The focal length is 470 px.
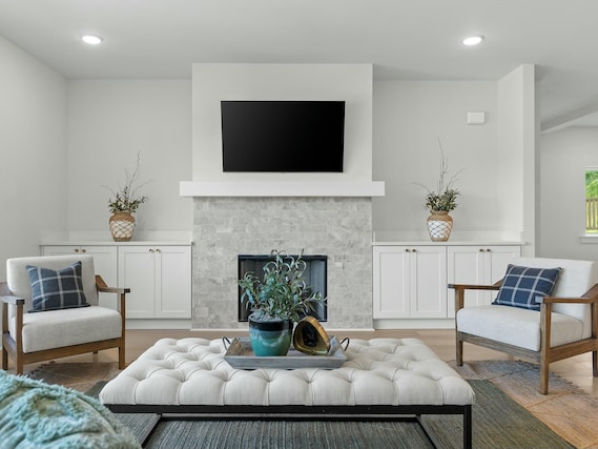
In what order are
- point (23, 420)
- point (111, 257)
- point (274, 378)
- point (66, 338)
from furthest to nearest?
point (111, 257) > point (66, 338) > point (274, 378) > point (23, 420)

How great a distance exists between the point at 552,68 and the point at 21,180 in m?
5.51

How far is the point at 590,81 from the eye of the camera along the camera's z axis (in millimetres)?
5621

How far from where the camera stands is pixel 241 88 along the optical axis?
4901 mm

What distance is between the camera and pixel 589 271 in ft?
10.9

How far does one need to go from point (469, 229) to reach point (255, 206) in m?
2.47

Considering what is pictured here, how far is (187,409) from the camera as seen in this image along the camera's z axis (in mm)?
1891

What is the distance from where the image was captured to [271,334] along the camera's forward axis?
7.23 feet

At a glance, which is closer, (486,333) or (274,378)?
(274,378)

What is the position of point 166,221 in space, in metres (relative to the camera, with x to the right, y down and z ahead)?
(-1.50, -0.04, 5.33)

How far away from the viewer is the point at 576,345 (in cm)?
322

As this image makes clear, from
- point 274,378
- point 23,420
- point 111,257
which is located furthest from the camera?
point 111,257

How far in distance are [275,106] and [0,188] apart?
8.64ft

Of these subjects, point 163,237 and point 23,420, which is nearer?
point 23,420

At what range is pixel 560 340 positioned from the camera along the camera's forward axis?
123 inches

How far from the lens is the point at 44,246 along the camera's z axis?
4.73 m

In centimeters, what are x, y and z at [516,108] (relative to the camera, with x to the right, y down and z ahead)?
(232, -124, 511)

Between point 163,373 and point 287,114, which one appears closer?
point 163,373

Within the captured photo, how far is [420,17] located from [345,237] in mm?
2147

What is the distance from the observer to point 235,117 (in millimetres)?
4822

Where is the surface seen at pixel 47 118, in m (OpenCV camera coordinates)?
(-2.63, -1.11, 4.88)

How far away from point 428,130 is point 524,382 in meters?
3.08

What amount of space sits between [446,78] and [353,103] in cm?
124
